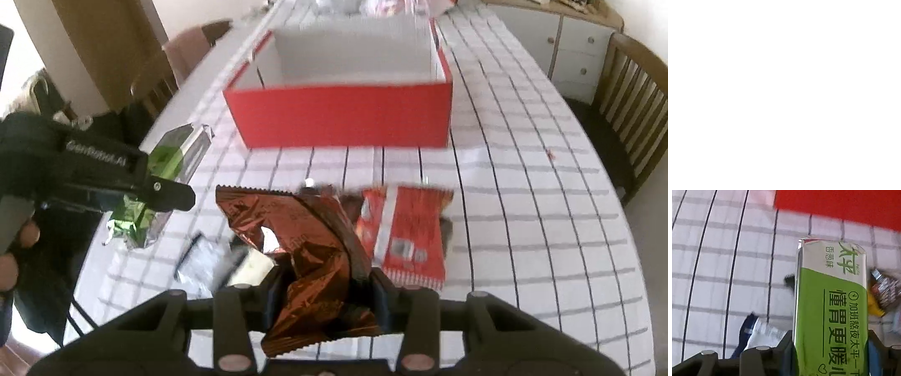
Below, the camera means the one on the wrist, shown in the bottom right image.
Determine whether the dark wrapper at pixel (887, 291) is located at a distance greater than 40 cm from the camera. No.
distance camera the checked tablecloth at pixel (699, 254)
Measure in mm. Roughly 299 mm.
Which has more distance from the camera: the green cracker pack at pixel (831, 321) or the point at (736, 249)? The point at (736, 249).
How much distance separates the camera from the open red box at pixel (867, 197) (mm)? Roughly 284 mm.
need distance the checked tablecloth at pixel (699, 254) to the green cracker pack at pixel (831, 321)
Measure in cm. Roughly 22.7 cm.
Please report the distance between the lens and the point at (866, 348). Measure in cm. Roughly 11.7 cm.
